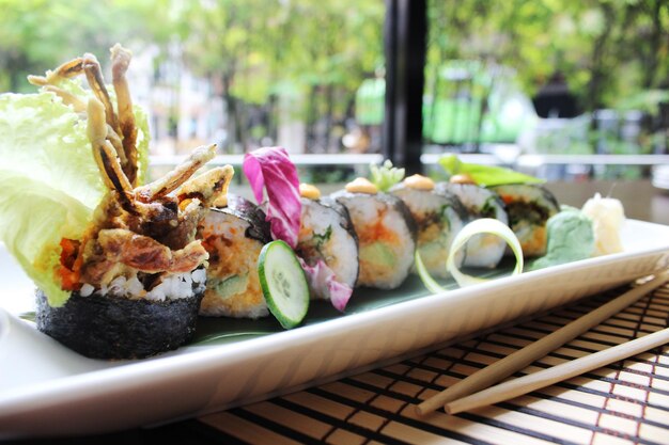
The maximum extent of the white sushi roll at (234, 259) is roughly 49 mm.
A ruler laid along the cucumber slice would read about 34 mm.
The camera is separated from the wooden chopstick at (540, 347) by 276 mm.
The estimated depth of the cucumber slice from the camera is 320 mm.
